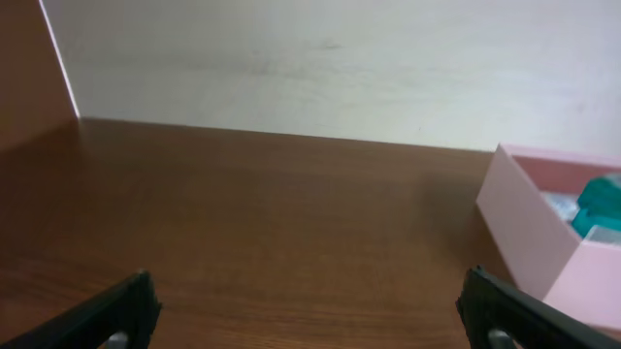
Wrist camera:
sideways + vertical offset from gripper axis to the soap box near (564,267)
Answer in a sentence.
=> It's 8.3 inches to the right and 4.3 inches down in the gripper's frame.
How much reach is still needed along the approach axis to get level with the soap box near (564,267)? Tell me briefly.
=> Still 5.0 inches.
